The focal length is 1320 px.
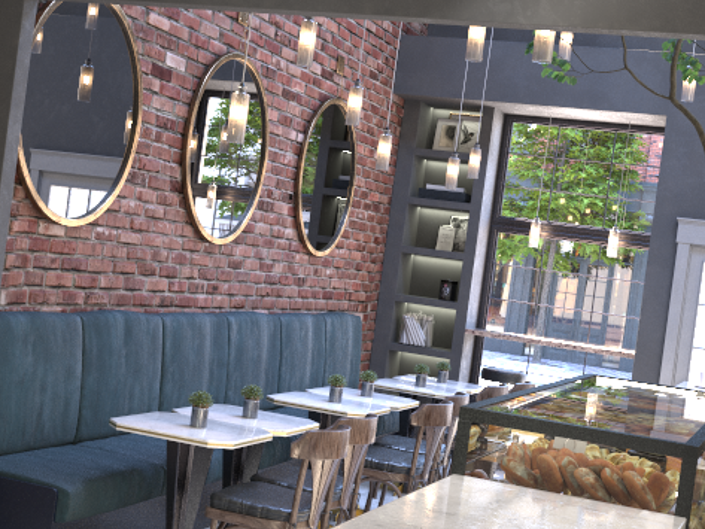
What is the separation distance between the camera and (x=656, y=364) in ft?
34.1

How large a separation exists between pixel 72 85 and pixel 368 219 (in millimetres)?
4882

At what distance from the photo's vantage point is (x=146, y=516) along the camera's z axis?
657 centimetres

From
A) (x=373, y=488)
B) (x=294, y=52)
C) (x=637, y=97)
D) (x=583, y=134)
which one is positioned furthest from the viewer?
(x=583, y=134)

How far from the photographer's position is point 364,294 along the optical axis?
36.5ft

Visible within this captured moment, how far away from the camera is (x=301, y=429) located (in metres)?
6.34

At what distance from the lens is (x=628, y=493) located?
2819mm

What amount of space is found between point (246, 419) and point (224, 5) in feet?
6.98

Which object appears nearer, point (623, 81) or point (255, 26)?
point (255, 26)

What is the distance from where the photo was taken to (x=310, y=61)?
253 inches

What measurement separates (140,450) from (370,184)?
477 centimetres

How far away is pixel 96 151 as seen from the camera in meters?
6.68

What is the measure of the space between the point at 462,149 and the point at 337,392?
4.60 m

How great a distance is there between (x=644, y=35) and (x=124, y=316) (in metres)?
3.33

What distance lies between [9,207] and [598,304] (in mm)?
6797

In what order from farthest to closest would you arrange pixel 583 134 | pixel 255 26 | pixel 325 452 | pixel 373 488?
pixel 583 134 > pixel 255 26 > pixel 373 488 > pixel 325 452

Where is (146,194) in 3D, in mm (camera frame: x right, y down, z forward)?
(-1145, -390, 7303)

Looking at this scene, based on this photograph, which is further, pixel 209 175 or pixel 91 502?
pixel 209 175

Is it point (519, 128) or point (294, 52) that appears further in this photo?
point (519, 128)

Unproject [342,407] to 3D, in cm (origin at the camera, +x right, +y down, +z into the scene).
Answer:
(-6, 80, 738)

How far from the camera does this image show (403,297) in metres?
11.4

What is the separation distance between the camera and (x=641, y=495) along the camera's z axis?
2.81 m

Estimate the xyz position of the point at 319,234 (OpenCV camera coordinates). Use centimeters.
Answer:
(-25, -22, 989)
